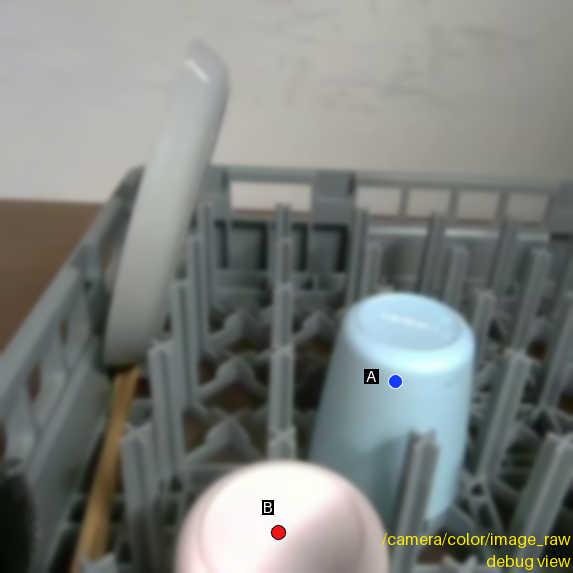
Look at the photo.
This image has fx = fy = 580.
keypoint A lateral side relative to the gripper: Right.
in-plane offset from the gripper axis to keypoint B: Left 9 mm, then down 56 mm.
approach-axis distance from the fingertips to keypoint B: 42 mm.
